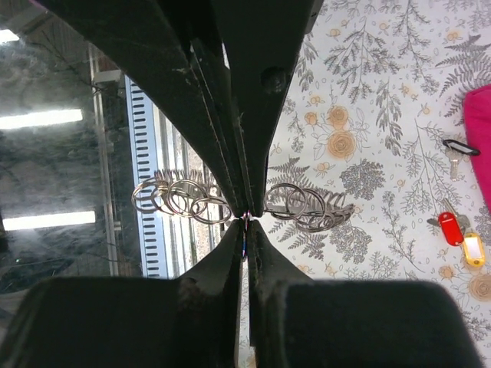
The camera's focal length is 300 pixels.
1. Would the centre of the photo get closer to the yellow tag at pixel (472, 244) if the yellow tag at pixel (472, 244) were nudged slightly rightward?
No.
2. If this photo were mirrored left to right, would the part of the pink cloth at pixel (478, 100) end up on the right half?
No.
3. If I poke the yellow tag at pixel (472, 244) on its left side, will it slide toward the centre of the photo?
No.
